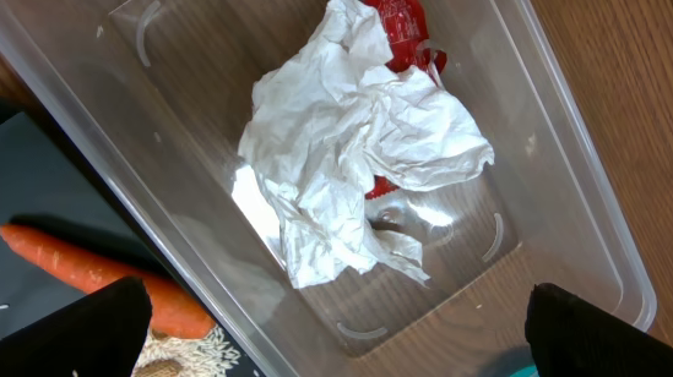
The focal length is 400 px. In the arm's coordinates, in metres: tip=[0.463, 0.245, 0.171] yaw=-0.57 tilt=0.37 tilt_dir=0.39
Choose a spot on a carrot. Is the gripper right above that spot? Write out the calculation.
Carrot: at (83, 268)
Spot straight below the gripper: (287, 180)
Offset right in the picture ~ -0.116 m
Offset up in the picture ~ -0.052 m
Picture right, in the arm's axes = (cos(yaw), sin(yaw)) = (cos(-0.57), sin(-0.57)) = (0.842, -0.540)
Picture up, in the arm's axes = (-sin(yaw), cos(yaw)) = (0.540, 0.842)
Move = offset right * picture right + offset up * picture up = -0.116 * (0.842, -0.540) + (-0.052) * (0.540, 0.842) = (-0.126, 0.019) m
Goal = tip + move = (0.463, 0.245) + (-0.126, 0.019) = (0.337, 0.264) m
Length of the move = sqrt((-0.126)**2 + 0.019**2) = 0.127 m
Lined up (within 0.02 m)? 0.127 >= 0.02, so no
